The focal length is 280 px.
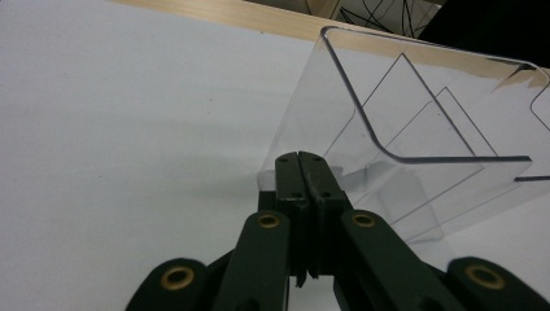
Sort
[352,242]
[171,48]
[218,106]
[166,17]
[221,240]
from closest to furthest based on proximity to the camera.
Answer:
[352,242] < [221,240] < [218,106] < [171,48] < [166,17]

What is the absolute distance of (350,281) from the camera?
0.066 meters

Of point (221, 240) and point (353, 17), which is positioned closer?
point (221, 240)

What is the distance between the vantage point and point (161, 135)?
0.578ft

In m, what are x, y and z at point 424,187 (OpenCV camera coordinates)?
(0.051, 0.011, 0.096)

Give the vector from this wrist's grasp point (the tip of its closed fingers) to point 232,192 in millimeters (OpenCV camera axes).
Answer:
(-35, 14, 54)

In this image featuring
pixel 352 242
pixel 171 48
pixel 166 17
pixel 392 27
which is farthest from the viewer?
pixel 392 27

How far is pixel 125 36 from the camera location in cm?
21.8

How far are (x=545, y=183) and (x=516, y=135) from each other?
0.072m

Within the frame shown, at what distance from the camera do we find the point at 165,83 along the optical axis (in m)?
0.202

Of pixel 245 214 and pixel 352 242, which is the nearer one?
pixel 352 242

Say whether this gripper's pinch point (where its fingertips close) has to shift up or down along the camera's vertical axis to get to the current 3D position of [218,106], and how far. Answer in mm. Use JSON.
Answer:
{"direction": "up", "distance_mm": 43}

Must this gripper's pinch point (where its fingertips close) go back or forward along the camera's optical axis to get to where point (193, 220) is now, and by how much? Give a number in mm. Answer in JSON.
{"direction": "forward", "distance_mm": 38}

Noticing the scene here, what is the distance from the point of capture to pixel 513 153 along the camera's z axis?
17.8cm

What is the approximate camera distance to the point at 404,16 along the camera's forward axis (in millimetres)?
1597

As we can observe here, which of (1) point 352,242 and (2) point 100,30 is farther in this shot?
(2) point 100,30

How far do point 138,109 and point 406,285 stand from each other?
18.2 centimetres

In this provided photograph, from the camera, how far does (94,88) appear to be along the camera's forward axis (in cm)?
18.2

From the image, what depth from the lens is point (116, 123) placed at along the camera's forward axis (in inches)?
6.75

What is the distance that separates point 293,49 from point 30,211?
0.781 feet

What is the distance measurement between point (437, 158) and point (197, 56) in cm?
20.3

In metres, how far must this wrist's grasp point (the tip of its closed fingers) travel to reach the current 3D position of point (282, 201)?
0.037

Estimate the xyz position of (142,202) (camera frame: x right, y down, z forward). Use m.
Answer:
(-0.071, 0.025, 0.149)

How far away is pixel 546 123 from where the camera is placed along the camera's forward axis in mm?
163

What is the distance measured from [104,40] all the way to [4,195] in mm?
130

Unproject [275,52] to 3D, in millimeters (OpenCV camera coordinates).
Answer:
(1, -98, 266)
